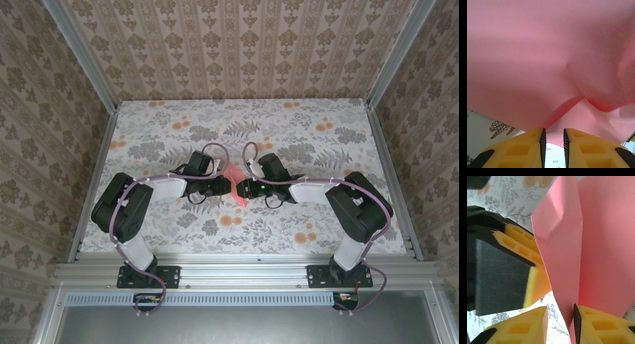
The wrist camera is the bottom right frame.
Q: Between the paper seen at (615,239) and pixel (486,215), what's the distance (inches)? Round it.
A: about 4 in
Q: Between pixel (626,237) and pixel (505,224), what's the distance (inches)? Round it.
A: about 4 in
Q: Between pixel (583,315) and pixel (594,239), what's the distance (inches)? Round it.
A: about 3 in
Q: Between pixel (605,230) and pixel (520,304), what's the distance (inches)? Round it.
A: about 4 in
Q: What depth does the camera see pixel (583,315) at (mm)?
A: about 74 mm
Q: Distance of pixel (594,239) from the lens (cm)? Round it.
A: about 13 cm
